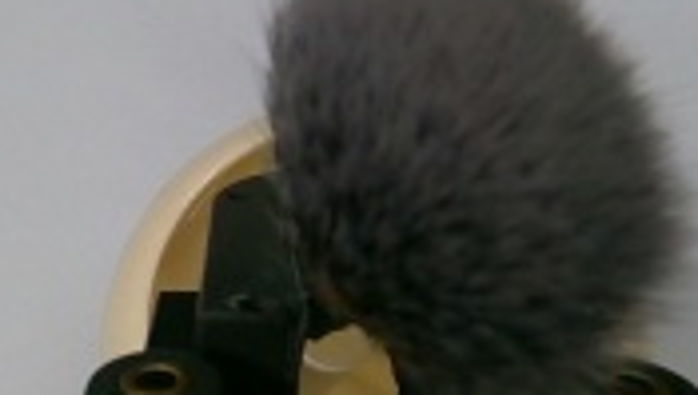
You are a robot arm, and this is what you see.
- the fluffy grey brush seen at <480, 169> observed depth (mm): 65
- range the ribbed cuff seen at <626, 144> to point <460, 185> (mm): Can't see any ribbed cuff
